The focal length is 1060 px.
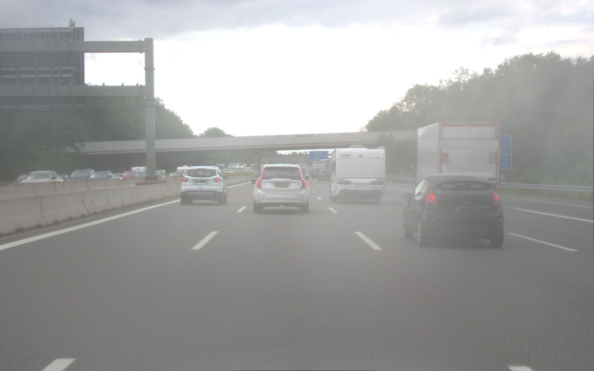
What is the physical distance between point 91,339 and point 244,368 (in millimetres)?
2013

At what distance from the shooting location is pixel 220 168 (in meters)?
43.8

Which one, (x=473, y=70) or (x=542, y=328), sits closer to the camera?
(x=542, y=328)

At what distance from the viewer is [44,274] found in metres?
15.1

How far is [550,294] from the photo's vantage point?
13423mm

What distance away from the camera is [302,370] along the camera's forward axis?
26.3 ft

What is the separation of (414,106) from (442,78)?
1564 mm

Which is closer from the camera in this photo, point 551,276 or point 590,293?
point 590,293

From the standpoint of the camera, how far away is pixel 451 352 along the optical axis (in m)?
9.00

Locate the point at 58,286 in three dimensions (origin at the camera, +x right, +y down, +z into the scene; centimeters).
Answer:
(-304, 134, 1360)

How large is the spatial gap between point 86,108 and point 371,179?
2990 cm

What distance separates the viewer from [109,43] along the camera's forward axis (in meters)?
69.0

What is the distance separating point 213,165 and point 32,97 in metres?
31.2

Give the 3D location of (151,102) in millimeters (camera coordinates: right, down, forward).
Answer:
(-9484, -5236, 70079)

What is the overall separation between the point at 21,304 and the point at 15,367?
3.89m

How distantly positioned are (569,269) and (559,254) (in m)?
2.98

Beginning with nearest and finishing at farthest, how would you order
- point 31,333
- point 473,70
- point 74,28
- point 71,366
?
1. point 71,366
2. point 31,333
3. point 473,70
4. point 74,28

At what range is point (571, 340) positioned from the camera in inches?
381

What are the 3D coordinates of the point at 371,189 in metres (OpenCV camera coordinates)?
(3.40, 0.35, 46.88)

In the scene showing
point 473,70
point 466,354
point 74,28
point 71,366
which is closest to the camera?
point 71,366

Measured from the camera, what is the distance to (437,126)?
42681 mm

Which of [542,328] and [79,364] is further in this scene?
[542,328]

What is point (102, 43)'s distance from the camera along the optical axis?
68.7m
